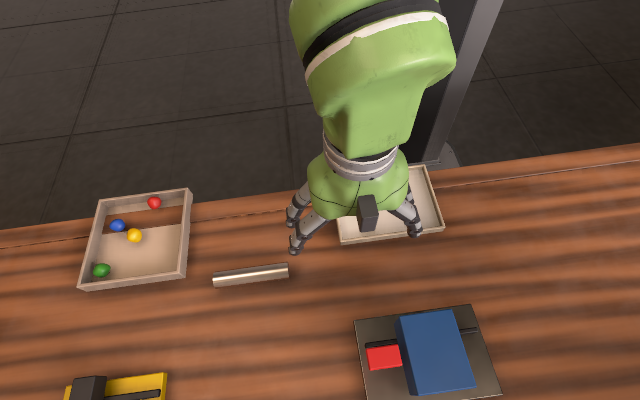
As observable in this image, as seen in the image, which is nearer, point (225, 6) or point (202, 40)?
point (202, 40)

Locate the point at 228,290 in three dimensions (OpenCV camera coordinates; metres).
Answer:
(-0.150, 0.148, 0.534)

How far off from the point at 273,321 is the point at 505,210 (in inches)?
17.38

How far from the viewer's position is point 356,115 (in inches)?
7.30

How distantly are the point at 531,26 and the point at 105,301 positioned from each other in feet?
8.531

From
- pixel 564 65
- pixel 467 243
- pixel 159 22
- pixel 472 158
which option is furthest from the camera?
pixel 159 22

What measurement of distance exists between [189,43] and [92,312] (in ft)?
6.959

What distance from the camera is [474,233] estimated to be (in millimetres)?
559

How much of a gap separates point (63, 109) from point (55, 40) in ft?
2.548

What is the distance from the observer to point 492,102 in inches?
68.89

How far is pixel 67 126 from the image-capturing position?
1.850m

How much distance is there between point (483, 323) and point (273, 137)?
1.420m

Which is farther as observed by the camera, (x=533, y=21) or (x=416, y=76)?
(x=533, y=21)

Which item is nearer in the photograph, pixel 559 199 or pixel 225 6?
pixel 559 199

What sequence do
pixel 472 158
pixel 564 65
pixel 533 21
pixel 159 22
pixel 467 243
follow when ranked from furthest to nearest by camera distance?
1. pixel 159 22
2. pixel 533 21
3. pixel 564 65
4. pixel 472 158
5. pixel 467 243

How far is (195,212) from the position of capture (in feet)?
1.994

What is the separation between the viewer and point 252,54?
208.2 centimetres

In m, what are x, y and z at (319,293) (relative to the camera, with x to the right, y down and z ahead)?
(-0.001, 0.150, 0.523)

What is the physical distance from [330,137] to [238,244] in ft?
1.302

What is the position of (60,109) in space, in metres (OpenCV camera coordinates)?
(-1.534, -0.535, 1.926)

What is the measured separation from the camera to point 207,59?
2.083 m

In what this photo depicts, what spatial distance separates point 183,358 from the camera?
1.595 feet

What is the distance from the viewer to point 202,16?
2337 millimetres
